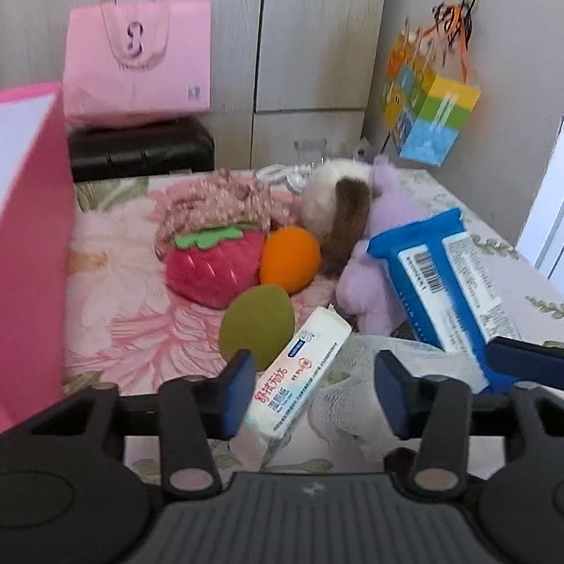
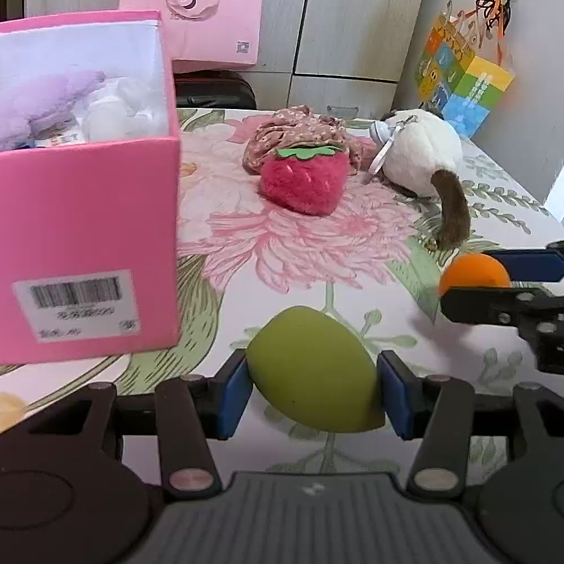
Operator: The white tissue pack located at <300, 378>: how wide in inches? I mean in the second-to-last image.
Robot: 0.9 in.
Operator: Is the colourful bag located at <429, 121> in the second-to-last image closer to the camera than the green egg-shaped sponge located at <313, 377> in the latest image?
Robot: No.
